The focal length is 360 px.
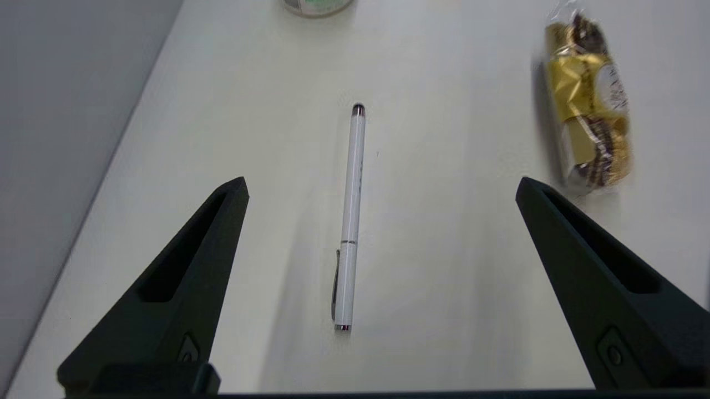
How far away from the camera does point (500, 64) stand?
24.8 cm

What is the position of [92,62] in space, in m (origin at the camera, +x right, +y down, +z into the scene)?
(-0.158, -0.084, 0.210)

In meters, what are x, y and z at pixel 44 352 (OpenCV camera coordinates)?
(-0.173, 0.081, 0.194)

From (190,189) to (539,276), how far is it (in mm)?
215

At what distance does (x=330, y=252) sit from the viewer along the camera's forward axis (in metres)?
0.21

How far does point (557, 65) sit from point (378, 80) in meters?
0.11

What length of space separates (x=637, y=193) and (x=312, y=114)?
0.21 meters

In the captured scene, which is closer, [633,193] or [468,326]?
[468,326]

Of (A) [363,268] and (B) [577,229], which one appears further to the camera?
(A) [363,268]

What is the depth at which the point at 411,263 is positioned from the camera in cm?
20.5

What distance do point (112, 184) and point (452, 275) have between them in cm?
21.8

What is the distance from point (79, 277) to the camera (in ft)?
0.68

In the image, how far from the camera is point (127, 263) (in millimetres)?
209

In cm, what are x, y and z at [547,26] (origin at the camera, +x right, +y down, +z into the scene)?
(11.7, -11.1, 22.1)

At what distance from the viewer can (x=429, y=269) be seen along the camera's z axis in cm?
20.3

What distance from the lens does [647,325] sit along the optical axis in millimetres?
67

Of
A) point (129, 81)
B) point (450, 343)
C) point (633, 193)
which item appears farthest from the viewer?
point (129, 81)

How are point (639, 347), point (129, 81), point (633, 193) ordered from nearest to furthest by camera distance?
point (639, 347) < point (633, 193) < point (129, 81)

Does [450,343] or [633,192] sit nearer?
[450,343]

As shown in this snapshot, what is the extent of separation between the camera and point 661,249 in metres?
0.20

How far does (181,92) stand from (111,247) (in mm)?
113

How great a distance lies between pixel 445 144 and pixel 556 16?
105 mm

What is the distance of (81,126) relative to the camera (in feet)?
0.68
